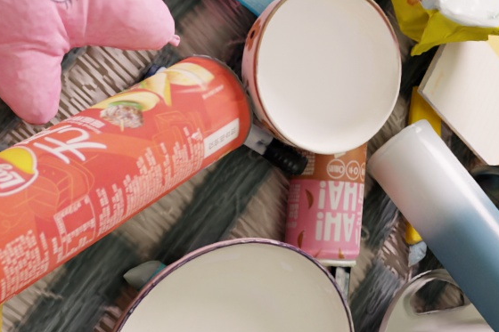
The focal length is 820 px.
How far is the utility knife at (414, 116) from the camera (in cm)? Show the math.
Edge pixels: (417, 87), (412, 266)
Actual span parallel to the image plane: about 15.7 cm
Apparent span = sqrt((417 - 412)^2 + (266 - 87)^2) = 179 px
Distance from the camera = focal length * actual span / apparent span = 820 * 15.7 / 179 = 71.9 cm
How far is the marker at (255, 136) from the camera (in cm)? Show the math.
Edge pixels: (147, 68), (303, 169)
Actual span parallel to the image plane: about 13.2 cm
Apparent span = sqrt((303 - 147)^2 + (169 - 68)^2) = 186 px
Distance from the camera = focal length * actual span / apparent span = 820 * 13.2 / 186 = 58.2 cm
